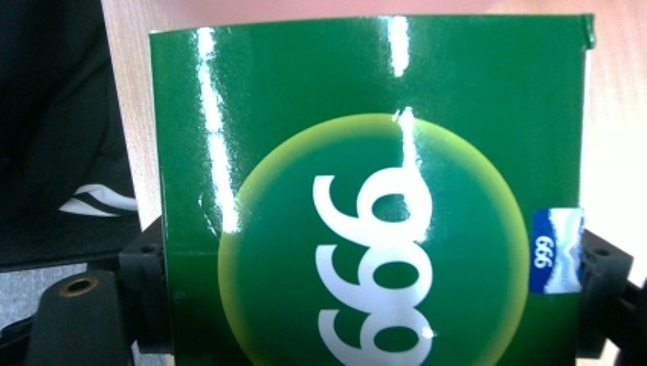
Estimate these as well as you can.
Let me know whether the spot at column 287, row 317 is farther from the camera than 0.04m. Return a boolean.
True
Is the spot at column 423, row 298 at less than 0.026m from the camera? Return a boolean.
False
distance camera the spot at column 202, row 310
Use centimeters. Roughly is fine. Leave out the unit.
7
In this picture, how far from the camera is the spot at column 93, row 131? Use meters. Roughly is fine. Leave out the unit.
0.24
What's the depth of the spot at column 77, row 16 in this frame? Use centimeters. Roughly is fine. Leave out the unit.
19
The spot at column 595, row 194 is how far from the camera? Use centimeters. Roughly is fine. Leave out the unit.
17
